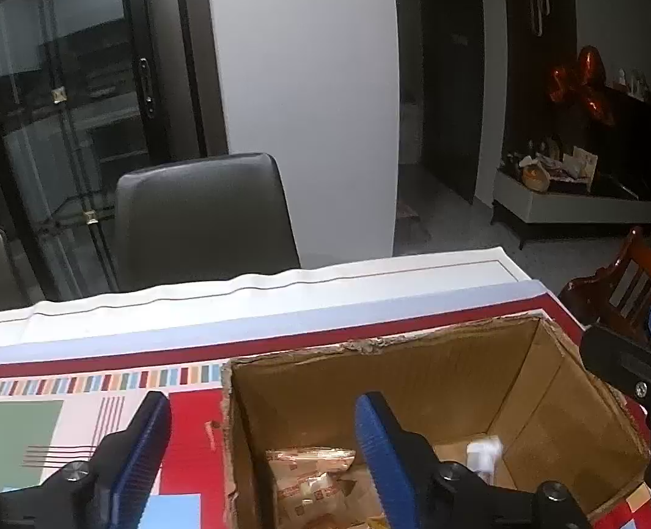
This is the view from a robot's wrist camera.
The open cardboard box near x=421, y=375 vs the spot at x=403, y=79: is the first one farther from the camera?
no
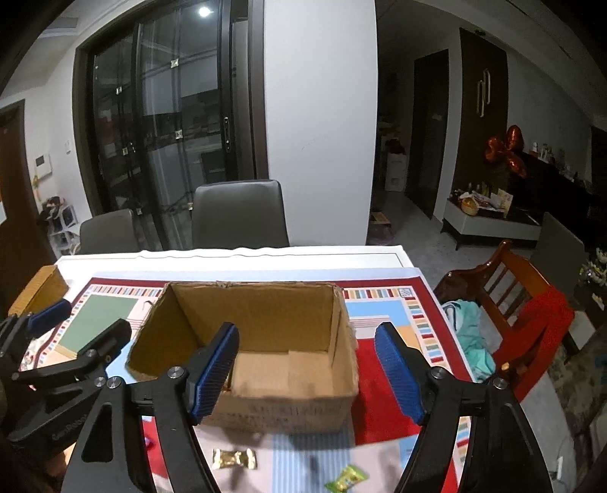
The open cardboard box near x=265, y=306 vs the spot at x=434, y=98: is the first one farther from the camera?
no
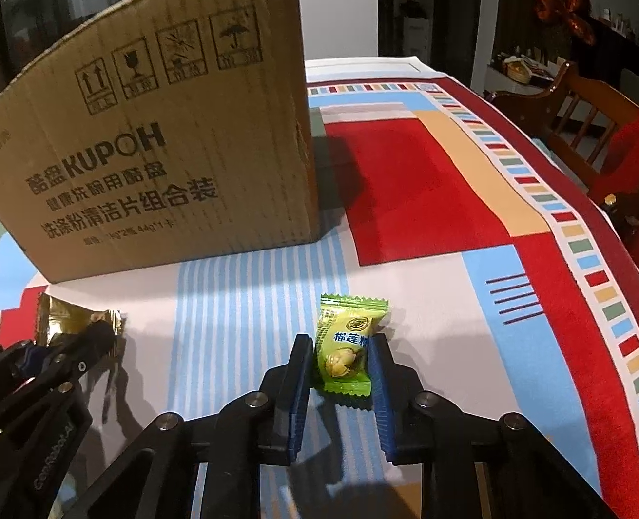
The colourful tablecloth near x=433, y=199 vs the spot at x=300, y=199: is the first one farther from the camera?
yes
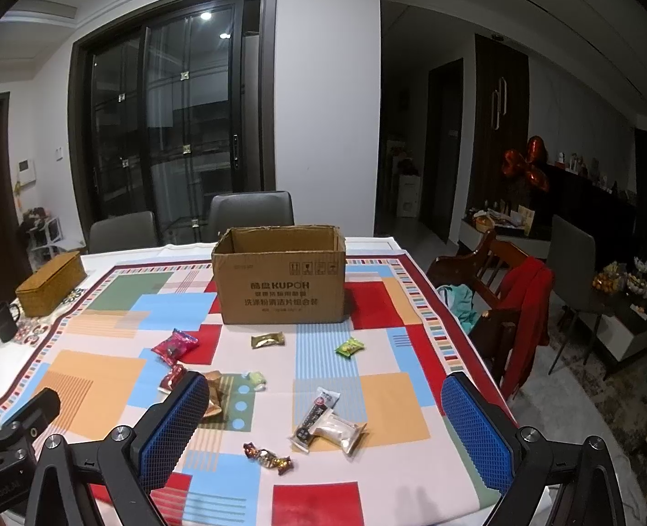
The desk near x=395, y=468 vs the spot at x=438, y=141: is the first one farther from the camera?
no
